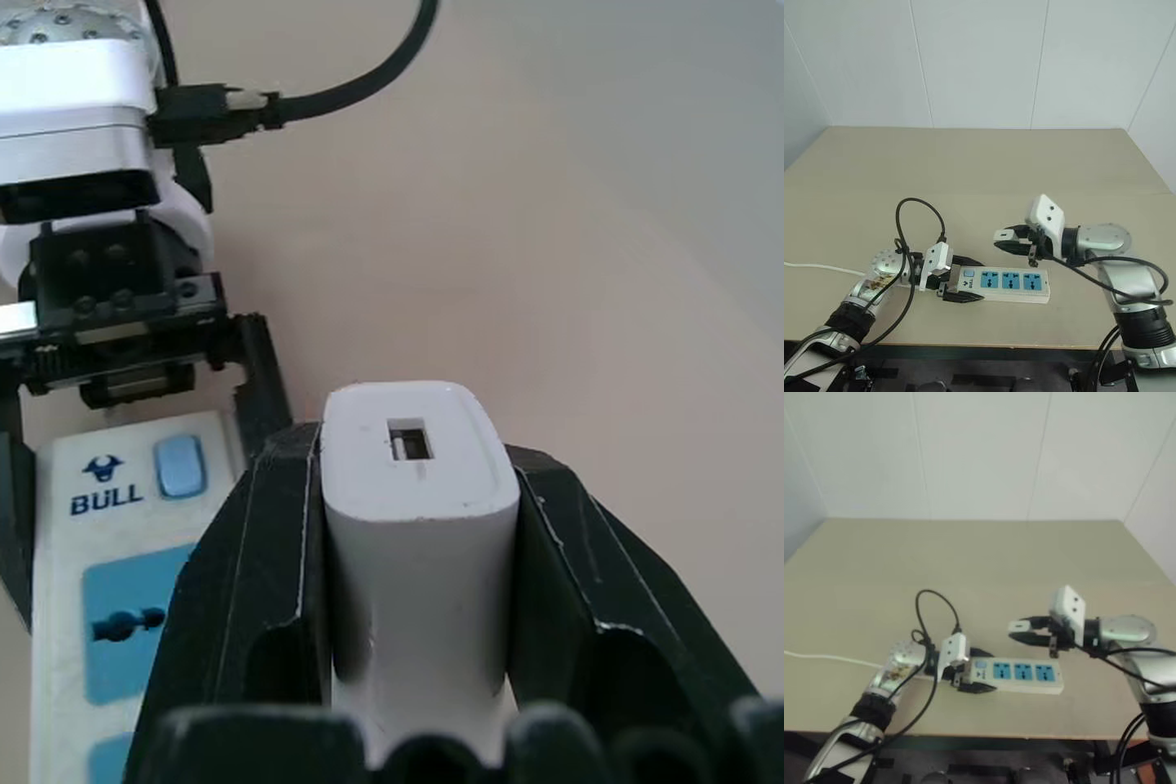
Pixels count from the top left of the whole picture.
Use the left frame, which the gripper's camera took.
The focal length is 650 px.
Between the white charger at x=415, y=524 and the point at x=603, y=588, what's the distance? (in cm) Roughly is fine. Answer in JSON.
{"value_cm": 2}
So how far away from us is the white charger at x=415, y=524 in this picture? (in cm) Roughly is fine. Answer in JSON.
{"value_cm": 7}
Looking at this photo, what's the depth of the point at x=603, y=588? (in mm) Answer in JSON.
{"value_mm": 63}
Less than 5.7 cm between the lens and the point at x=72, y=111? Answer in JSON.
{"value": false}
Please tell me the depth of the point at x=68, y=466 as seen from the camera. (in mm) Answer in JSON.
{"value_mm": 173}
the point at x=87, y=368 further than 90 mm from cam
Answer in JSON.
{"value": true}
